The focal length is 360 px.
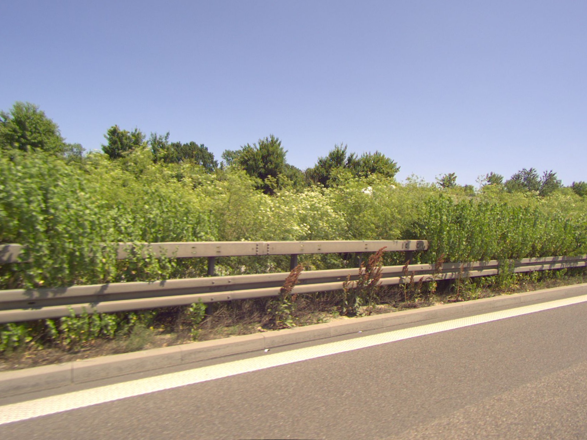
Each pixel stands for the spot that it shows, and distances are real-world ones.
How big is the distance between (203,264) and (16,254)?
7.79ft

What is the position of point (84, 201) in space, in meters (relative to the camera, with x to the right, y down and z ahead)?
(-2.45, -0.21, 4.16)

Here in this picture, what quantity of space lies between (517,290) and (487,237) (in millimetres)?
1398

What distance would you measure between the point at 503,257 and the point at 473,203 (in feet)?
4.34

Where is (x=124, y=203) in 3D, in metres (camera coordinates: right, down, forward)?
(-2.30, -0.21, 4.82)

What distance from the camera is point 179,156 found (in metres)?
31.2

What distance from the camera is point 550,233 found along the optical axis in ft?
30.0

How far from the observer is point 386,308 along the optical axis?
6.02m

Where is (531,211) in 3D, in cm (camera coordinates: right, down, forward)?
(604, -20, 944)

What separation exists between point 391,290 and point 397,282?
102cm

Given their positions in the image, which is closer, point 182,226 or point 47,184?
point 47,184

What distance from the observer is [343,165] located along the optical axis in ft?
135

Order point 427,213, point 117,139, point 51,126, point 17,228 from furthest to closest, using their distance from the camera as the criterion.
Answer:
point 117,139 → point 51,126 → point 427,213 → point 17,228

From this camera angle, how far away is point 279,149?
121 ft

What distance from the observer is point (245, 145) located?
38.5m

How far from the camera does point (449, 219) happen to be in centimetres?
749

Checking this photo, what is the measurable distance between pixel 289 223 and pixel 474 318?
11.2 ft

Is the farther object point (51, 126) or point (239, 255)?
point (51, 126)

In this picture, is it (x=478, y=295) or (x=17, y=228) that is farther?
(x=478, y=295)

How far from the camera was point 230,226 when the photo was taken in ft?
18.3

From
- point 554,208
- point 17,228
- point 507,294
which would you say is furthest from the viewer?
point 554,208

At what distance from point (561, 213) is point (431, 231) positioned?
20.7 feet

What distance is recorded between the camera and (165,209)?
4375 mm
